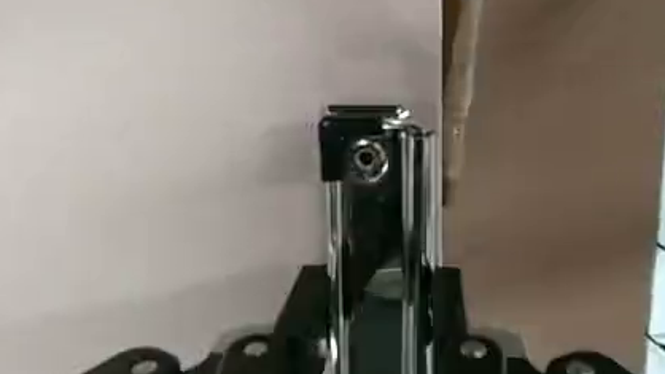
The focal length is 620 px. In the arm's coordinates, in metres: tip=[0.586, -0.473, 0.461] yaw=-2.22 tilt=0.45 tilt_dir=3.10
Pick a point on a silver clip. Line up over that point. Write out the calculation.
Silver clip: at (369, 258)
Going straight down, the gripper lands at: (383, 299)
Gap right in the image ≈ -0.003 m
Gap up in the image ≈ 0.018 m
Image right, in the arm's axes = (cos(yaw), sin(yaw)) = (cos(-2.22), sin(-2.22)) = (-0.605, -0.797)
Image up, in the arm's axes = (-sin(yaw), cos(yaw)) = (0.797, -0.605)
Move = gap right * image right + gap up * image up = -0.003 * (-0.605, -0.797) + 0.018 * (0.797, -0.605) = (0.016, -0.008) m
Target = tip + move = (0.586, -0.473) + (0.016, -0.008) = (0.602, -0.481) m
Length of the move = sqrt(0.016^2 + (-0.008)^2) = 0.018 m
Lined up to begin with (within 0.02 m)? 0.018 < 0.02, so yes
